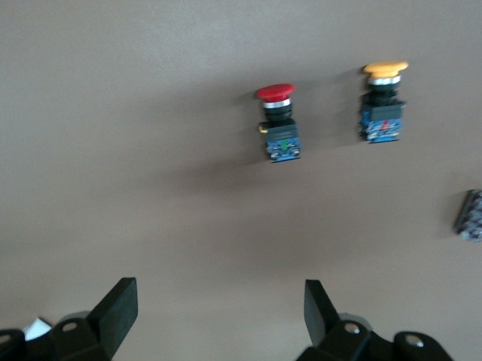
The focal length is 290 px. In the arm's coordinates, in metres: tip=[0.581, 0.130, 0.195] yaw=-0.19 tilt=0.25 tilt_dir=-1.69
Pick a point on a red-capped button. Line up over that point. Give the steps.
Red-capped button: at (279, 92)
Where the gripper would land: (229, 171)
Offset right in the picture ≈ 0.052 m
Offset up in the picture ≈ 0.095 m
Picture right, in the arm's axes = (cos(yaw), sin(yaw)) = (cos(-0.19), sin(-0.19)) = (0.982, -0.189)
Picture up, in the arm's axes = (-sin(yaw), cos(yaw)) = (0.189, 0.982)
Move = offset right · picture right + offset up · picture up = 0.052 · (0.982, -0.189) + 0.095 · (0.189, 0.982) = (0.069, 0.083) m
New position = tip + move = (0.581, 0.130) + (0.069, 0.083) = (0.650, 0.213) m
Distance to move = √(0.069² + 0.083²) = 0.108 m
Lined up before the move (within 0.02 m)? 0.108 ≥ 0.02, so no
